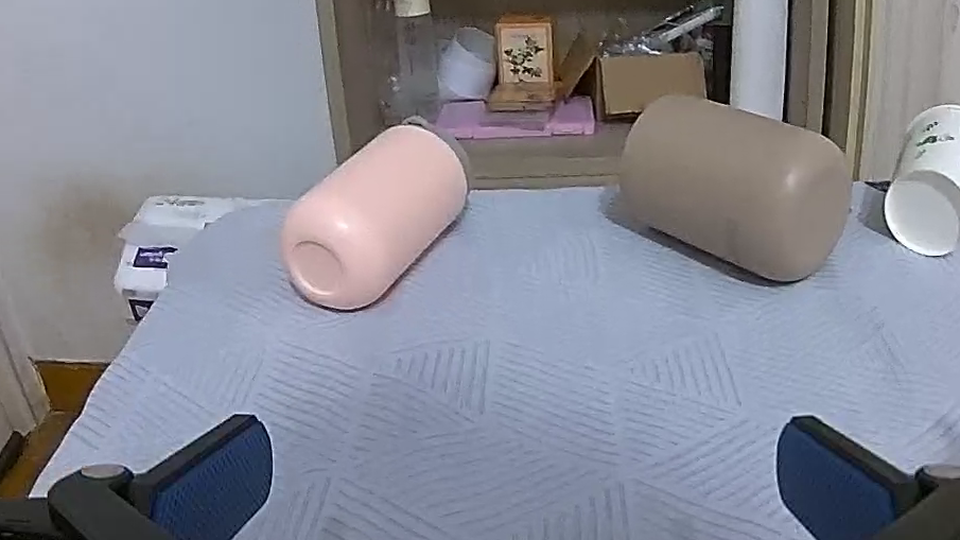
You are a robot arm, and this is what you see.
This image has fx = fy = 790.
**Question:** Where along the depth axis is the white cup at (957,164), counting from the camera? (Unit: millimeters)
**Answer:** 372 millimeters

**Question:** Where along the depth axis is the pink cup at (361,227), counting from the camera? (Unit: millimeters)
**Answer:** 349 millimeters

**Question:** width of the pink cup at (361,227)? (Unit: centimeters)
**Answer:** 5.8 centimeters

